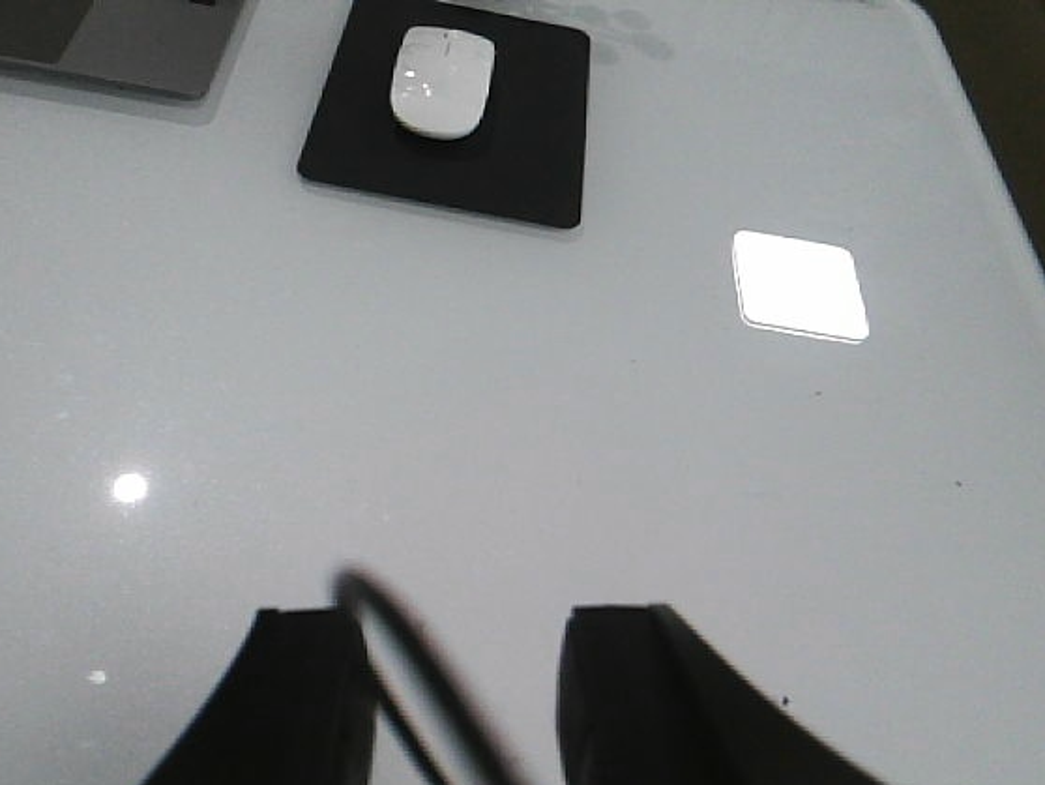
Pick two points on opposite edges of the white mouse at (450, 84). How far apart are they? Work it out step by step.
Real size ≈ 5.6 cm
Edge pixels: (395, 75), (487, 91)
Apparent size = √((487 - 395)² + (91 - 75)²) = 93 px
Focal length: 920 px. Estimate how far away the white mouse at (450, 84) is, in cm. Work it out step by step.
Depth = focal length × real size / apparent size = 920 × 5.6 / 93 = 55.4 cm
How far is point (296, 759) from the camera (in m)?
0.08
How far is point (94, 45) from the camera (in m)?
0.55
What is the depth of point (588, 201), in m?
0.55
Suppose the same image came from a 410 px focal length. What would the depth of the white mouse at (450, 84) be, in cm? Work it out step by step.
Depth = focal length × real size / apparent size = 410 × 5.6 / 93 = 24.7 cm
